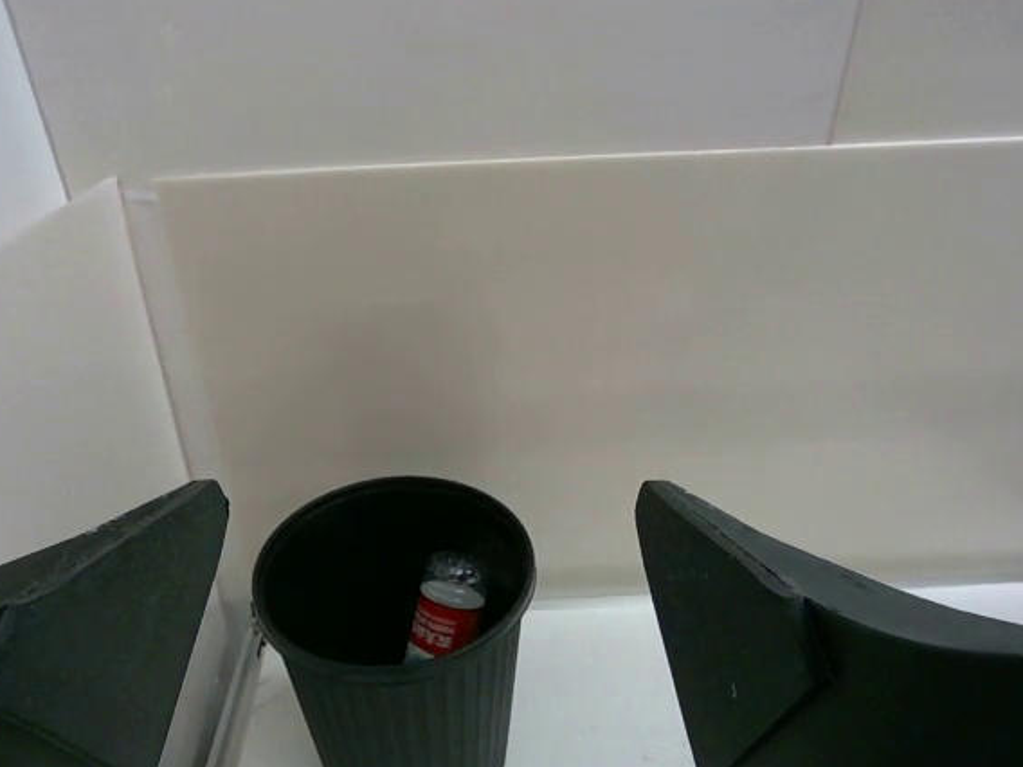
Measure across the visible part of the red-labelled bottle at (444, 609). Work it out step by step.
Physical size ≈ 6.2 cm
Endpoints: (416, 604), (479, 617)
Size in the image = √((479 - 416)² + (617 - 604)²) = 64 px
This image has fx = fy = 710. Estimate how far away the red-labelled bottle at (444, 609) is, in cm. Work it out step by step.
Distance from the camera = focal length × physical size / size in the image = 710 × 6.2 / 64 = 68.8 cm
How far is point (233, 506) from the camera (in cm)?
85.4
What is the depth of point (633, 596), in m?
0.912
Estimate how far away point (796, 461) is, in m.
0.840
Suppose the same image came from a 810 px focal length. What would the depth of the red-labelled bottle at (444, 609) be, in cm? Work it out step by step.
Distance from the camera = focal length × physical size / size in the image = 810 × 6.2 / 64 = 78.5 cm
